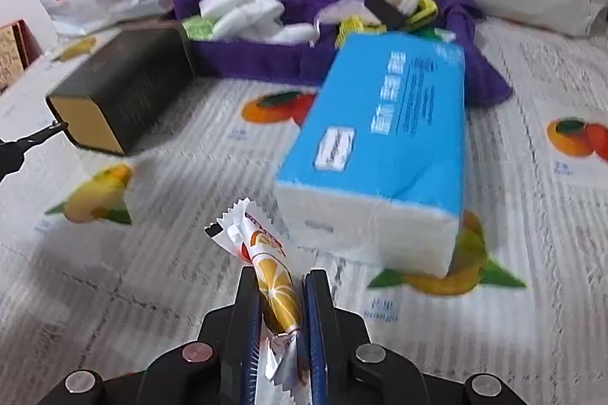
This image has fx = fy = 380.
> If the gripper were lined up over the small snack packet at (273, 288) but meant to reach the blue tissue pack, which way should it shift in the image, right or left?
right
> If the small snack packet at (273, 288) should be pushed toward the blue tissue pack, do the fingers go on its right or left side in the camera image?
left
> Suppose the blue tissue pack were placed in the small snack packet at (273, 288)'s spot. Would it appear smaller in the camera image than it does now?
no
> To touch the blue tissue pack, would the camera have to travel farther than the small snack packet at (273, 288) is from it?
yes
